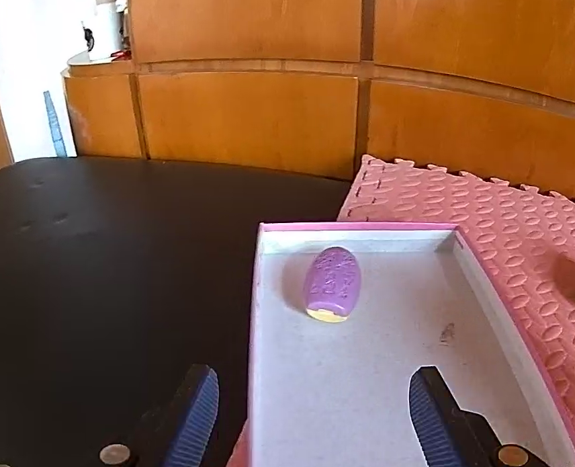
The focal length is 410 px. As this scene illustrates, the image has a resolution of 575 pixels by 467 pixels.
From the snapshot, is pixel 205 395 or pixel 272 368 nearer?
pixel 205 395

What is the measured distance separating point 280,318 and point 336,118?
13.88 inches

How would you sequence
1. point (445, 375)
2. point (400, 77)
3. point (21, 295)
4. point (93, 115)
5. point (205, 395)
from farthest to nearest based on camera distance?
point (93, 115)
point (400, 77)
point (21, 295)
point (445, 375)
point (205, 395)

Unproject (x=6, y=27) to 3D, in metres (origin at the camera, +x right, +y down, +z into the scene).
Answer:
(-1.162, -0.868, 1.253)

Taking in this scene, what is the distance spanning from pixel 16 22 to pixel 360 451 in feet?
5.941

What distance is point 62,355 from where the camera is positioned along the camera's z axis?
0.313 meters

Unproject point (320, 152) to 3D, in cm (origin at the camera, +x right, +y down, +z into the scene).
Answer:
(4.8, -11.9, 59.9)

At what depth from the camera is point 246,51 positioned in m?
0.551

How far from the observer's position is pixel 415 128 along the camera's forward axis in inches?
20.90

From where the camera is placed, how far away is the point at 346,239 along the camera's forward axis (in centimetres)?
36.2

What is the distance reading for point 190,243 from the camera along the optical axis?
1.477ft

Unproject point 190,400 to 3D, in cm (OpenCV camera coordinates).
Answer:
(-2.4, 4.0, 9.3)

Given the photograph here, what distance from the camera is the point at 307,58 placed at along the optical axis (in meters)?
0.531

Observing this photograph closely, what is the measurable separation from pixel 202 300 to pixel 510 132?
439 mm

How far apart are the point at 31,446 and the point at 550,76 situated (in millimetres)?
663

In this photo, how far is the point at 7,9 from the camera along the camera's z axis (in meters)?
1.203

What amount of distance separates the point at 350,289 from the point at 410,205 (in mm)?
195

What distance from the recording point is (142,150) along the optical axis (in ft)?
2.320

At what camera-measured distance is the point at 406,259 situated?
36.0 cm

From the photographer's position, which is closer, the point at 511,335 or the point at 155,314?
the point at 511,335

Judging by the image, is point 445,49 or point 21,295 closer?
point 21,295

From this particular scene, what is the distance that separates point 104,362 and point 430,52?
50.0cm

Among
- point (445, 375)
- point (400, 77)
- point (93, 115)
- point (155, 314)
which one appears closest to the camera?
point (445, 375)
